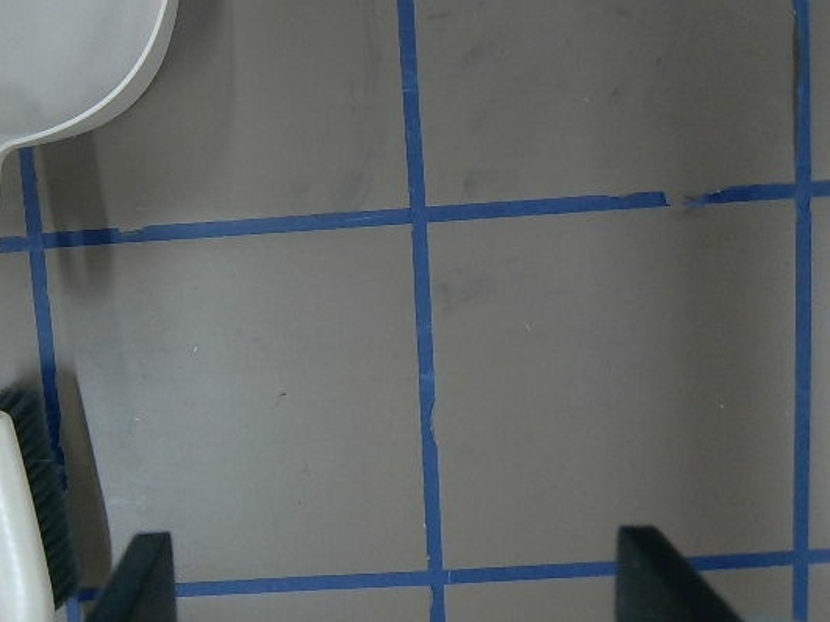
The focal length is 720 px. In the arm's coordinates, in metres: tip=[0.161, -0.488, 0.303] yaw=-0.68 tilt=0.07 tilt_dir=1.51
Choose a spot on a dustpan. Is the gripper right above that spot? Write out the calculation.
Dustpan: at (0, 30)
Going straight down, the gripper lands at: (378, 356)
Offset right in the image ≈ -0.231 m
Offset up in the image ≈ 0.206 m
Image right, in the arm's axes = (cos(yaw), sin(yaw)) = (cos(-0.68), sin(-0.68)) = (0.778, -0.629)
Image up, in the arm's axes = (-sin(yaw), cos(yaw)) = (0.629, 0.778)
Move = offset right × image right + offset up × image up = -0.231 × (0.778, -0.629) + 0.206 × (0.629, 0.778) = (-0.050, 0.306) m
Goal = tip + move = (0.161, -0.488) + (-0.050, 0.306) = (0.111, -0.182) m
Length of the move = √((-0.050)² + 0.306²) = 0.310 m
Lined up (within 0.02 m)? 0.310 ≥ 0.02, so no
